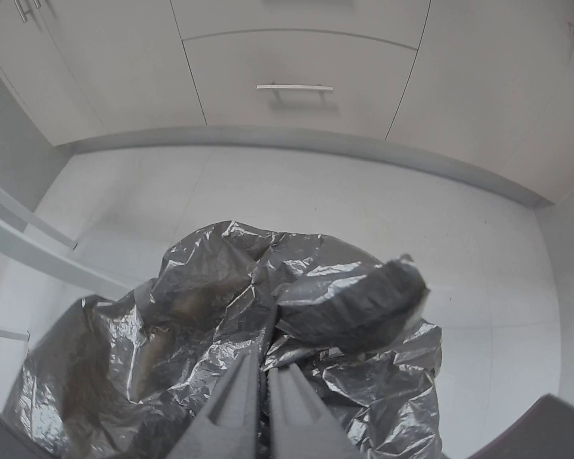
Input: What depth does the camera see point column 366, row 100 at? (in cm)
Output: Looks like 39.1cm.
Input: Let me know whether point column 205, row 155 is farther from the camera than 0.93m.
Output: No.
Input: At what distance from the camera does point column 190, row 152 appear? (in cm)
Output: Its depth is about 59.6cm.
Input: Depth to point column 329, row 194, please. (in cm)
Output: Roughly 52.1cm from the viewpoint.
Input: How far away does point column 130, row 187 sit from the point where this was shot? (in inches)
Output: 20.6in from the camera.
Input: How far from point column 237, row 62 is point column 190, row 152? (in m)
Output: Roughly 0.346m.
